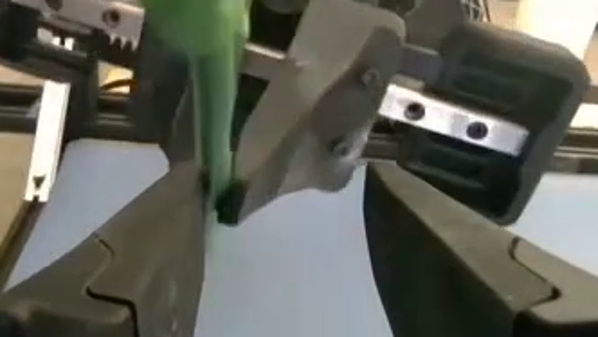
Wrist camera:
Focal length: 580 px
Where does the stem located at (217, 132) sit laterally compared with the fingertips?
Approximately 13 millimetres to the left.

